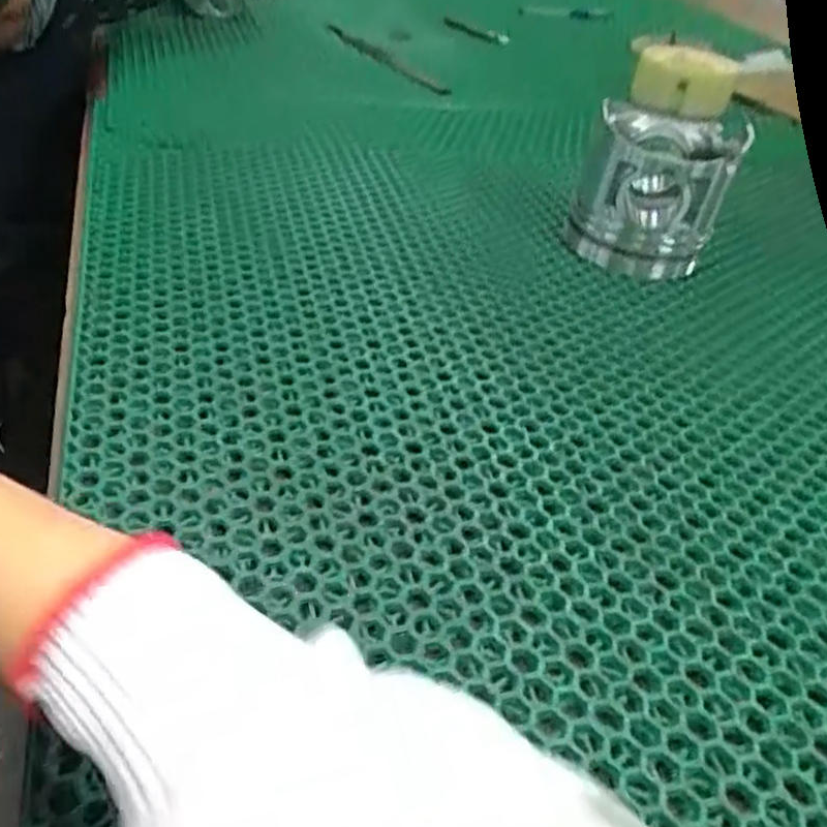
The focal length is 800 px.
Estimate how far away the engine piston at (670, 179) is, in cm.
53.6
